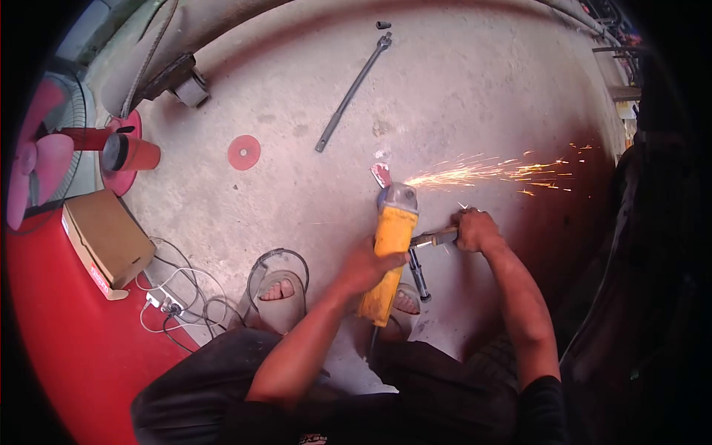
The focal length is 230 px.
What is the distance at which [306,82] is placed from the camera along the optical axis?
0.433m

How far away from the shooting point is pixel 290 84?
1.411 ft

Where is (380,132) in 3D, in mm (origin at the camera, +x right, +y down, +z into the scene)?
(64, -230, 486)

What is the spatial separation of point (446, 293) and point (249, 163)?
62.7 cm

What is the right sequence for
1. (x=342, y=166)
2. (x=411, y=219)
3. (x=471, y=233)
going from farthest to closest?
(x=342, y=166), (x=471, y=233), (x=411, y=219)

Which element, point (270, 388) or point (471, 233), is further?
point (471, 233)

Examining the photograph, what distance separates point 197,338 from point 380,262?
2.021 ft

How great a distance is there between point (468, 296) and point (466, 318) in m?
0.084

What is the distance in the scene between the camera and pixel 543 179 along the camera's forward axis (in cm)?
52.6

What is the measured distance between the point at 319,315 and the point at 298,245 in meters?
0.224

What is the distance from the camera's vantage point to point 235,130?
430 millimetres

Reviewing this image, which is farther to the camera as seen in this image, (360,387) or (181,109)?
(360,387)

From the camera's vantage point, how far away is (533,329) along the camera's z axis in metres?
0.252

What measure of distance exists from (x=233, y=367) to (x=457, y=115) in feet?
2.514

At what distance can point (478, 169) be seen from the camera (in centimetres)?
52.3

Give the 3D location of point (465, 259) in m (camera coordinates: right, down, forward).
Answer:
(0.321, 0.079, 0.591)

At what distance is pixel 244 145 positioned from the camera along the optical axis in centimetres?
43.7

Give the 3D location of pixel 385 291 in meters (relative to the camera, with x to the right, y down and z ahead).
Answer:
(0.054, 0.100, 0.370)

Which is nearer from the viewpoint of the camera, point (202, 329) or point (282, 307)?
point (282, 307)

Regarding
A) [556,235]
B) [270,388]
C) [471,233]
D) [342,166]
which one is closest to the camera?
[270,388]

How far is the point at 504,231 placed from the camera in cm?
60.6

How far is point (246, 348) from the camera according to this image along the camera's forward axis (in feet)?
1.237

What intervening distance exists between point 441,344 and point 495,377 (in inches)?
9.93
